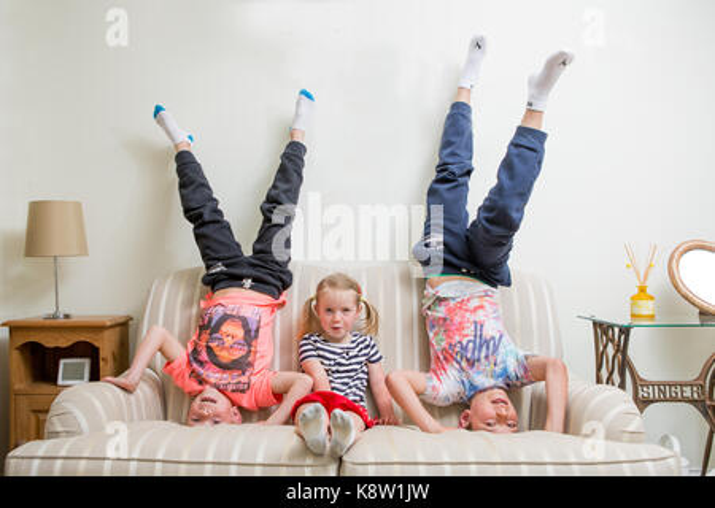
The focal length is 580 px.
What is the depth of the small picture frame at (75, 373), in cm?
213.7
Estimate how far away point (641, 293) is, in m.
2.072
